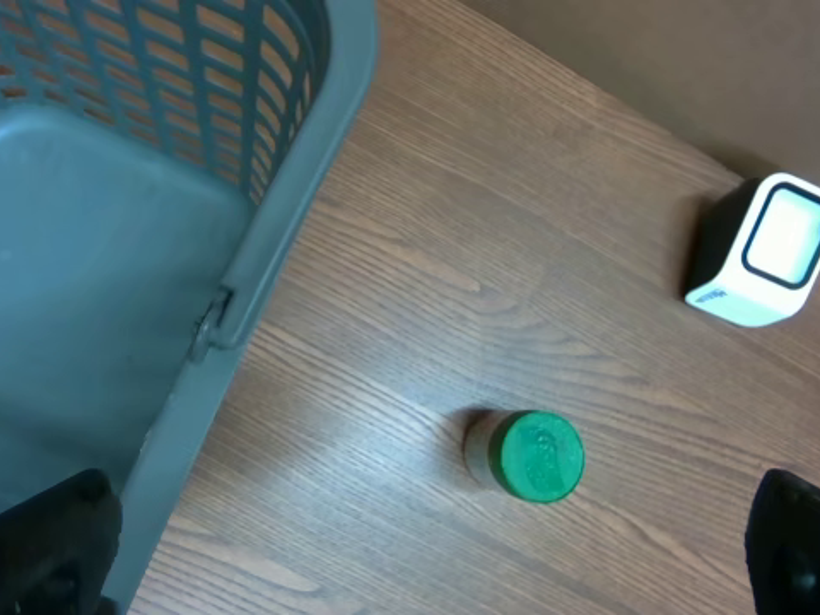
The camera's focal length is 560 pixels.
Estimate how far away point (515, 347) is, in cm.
50.2
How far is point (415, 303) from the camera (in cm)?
49.0
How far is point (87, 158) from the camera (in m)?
0.448
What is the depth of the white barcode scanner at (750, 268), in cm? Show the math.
True span ~ 13.9 cm
Edges: (729, 320), (790, 177)
Apparent span = sqrt((790 - 729)**2 + (320 - 177)**2) = 155 px
Distance = focal length * true span / apparent span = 560 * 13.9 / 155 = 50.2 cm
